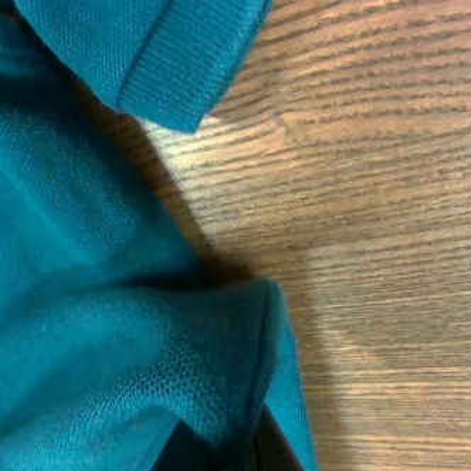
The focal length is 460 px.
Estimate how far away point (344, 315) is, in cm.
13.4
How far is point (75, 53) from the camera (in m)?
0.113
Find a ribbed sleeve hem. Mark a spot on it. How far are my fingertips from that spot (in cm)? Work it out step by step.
Where the fingertips would meet: pixel (232, 423), depth ~ 9.5 cm
Ribbed sleeve hem: pixel (189, 61), depth ~ 10.5 cm
Forward = object depth - fingertip depth = 10.5 - 9.5 = 1.0 cm
Right of the fingertips ~ -1.0 cm
Down from the fingertips ~ -7.9 cm
Total distance = sqrt(forward**2 + right**2 + down**2) = sqrt(1.0**2 + (-1.0)**2 + (-7.9)**2) = 8.0 cm
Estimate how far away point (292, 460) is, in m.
0.067
